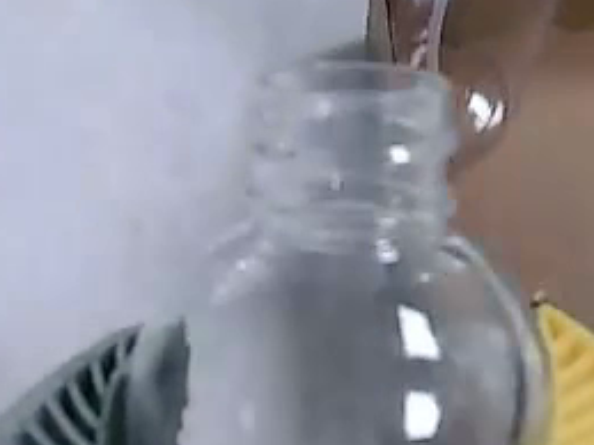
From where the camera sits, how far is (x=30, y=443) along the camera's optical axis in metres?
0.131

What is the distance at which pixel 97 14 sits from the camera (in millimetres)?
314

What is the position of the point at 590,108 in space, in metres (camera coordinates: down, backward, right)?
(-0.034, -0.304, 0.087)

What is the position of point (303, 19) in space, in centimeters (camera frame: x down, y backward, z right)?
(-6.3, -31.8, 0.2)

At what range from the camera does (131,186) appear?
0.289m

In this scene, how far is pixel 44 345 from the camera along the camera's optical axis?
0.267 m

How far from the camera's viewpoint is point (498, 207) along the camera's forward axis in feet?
0.944

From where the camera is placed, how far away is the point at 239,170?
0.961 feet

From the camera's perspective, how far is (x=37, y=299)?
27.2cm

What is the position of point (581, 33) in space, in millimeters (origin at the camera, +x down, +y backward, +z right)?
(-59, -317, 88)

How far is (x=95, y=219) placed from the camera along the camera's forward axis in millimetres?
284

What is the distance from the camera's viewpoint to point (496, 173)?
0.293 meters
